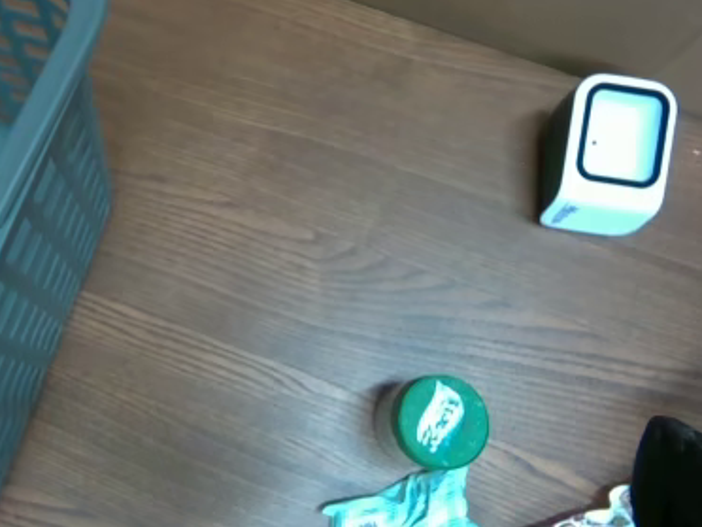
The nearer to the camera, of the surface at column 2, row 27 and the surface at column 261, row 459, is the surface at column 2, row 27.
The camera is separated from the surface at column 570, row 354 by 57.0 cm.
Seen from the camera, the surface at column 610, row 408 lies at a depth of 56.3 cm.
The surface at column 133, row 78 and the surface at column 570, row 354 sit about 48.0 cm from each other.
